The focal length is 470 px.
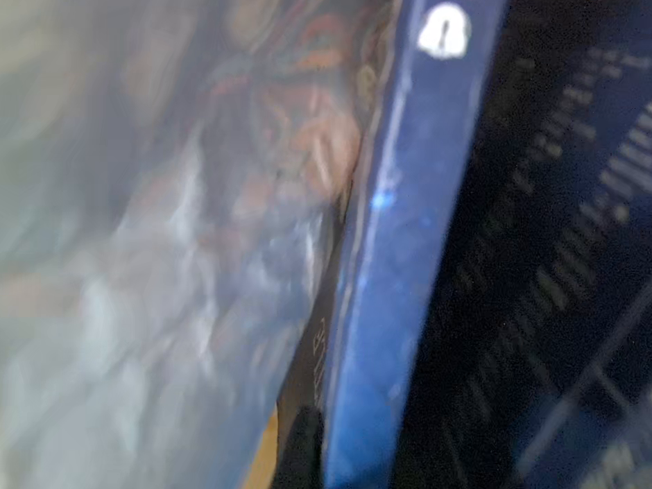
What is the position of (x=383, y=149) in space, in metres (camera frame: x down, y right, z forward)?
(-0.011, 0.007, 0.056)

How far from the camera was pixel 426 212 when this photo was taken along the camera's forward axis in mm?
59

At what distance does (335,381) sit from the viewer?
70mm

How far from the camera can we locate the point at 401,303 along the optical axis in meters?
0.06

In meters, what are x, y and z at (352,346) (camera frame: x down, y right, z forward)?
(0.012, 0.004, 0.065)

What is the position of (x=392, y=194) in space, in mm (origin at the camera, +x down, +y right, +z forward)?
(-6, 8, 58)

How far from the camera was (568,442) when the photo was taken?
104 millimetres

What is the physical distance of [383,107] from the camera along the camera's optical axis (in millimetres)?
55

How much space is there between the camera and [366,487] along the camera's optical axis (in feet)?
0.24

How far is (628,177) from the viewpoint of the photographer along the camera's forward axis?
0.10 metres

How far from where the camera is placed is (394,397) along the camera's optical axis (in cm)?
6.9

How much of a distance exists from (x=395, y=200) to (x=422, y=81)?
0.55 inches

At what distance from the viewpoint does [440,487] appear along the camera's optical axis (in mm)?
132
